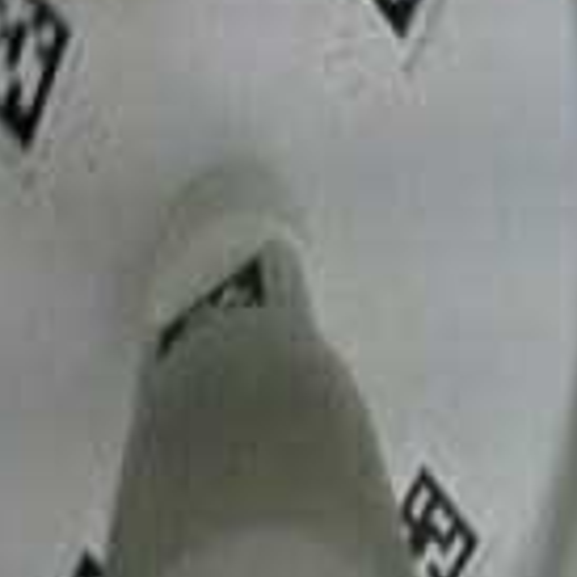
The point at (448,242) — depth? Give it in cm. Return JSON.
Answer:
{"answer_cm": 16.9}
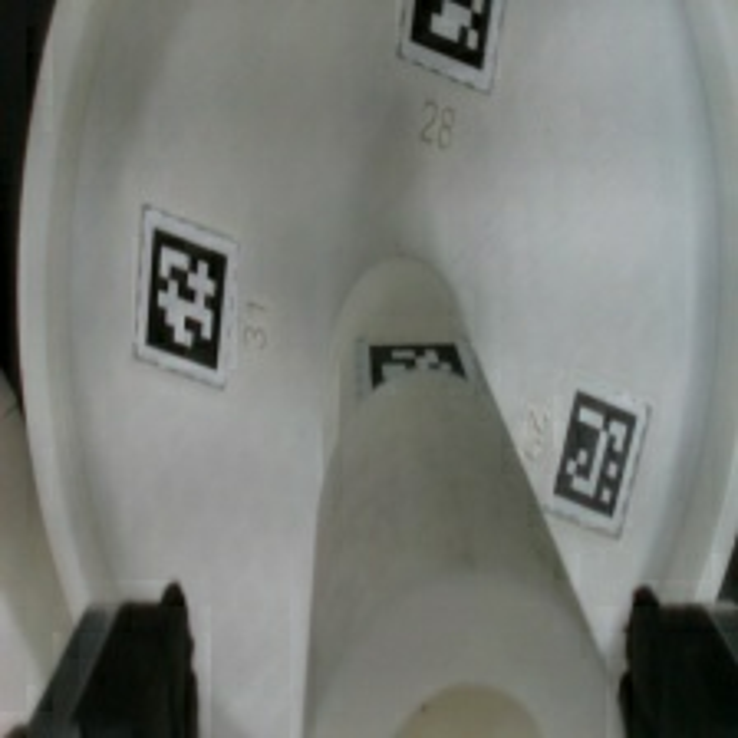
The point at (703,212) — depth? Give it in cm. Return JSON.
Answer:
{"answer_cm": 15.0}
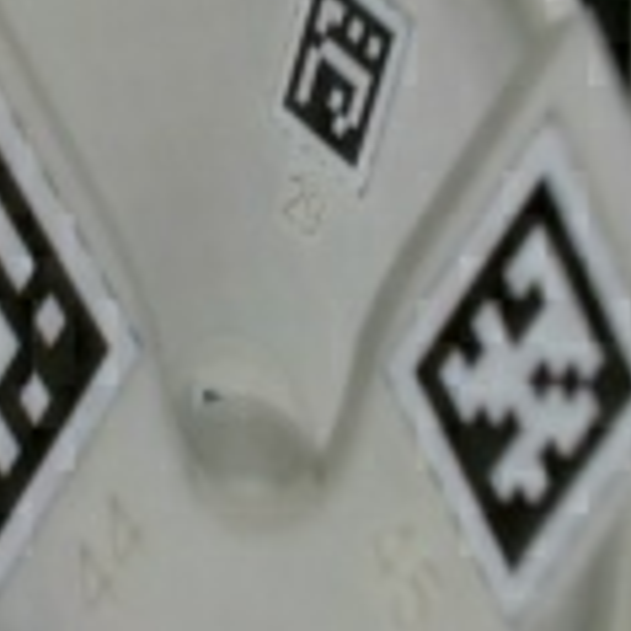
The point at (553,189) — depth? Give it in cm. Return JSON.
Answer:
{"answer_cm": 10.2}
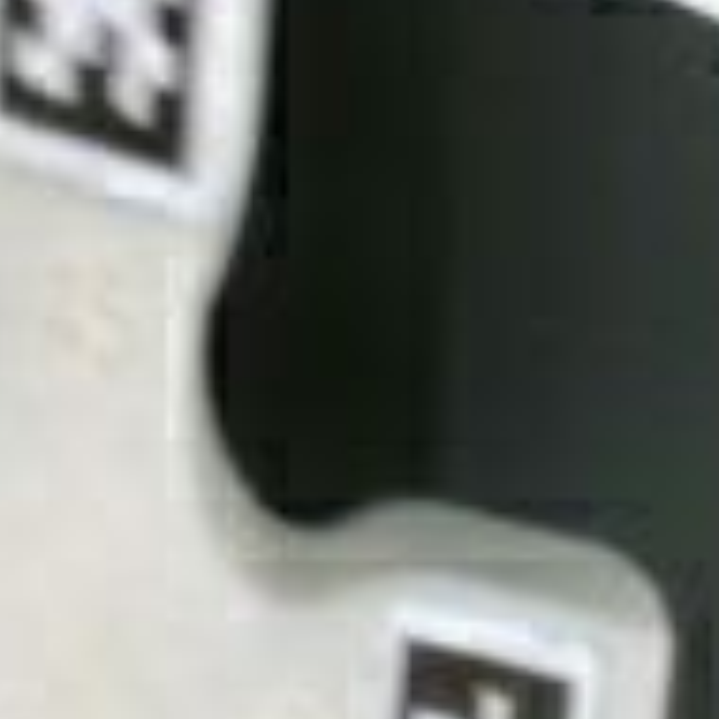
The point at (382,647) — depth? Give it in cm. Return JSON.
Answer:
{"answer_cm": 13.4}
